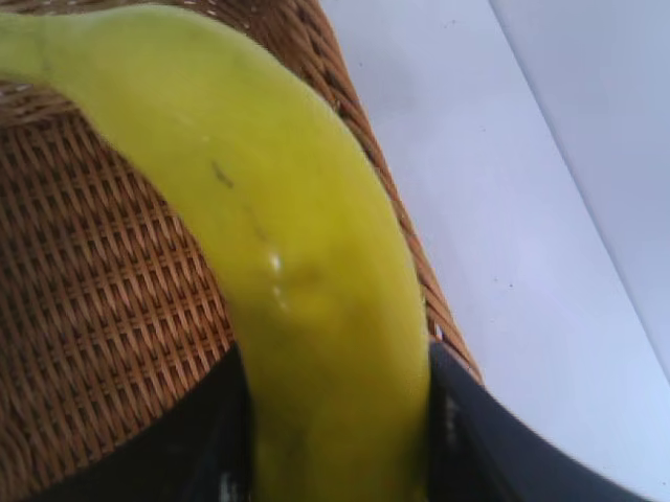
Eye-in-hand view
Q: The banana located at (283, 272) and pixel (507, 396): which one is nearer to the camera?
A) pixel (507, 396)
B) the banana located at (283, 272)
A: B)
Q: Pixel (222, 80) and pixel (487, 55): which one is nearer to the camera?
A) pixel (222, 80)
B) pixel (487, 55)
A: A)
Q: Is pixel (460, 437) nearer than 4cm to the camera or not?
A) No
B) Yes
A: A)
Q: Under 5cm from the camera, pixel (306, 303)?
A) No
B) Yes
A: A)
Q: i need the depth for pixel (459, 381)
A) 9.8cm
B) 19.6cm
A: A)
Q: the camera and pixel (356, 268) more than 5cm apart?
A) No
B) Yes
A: B)
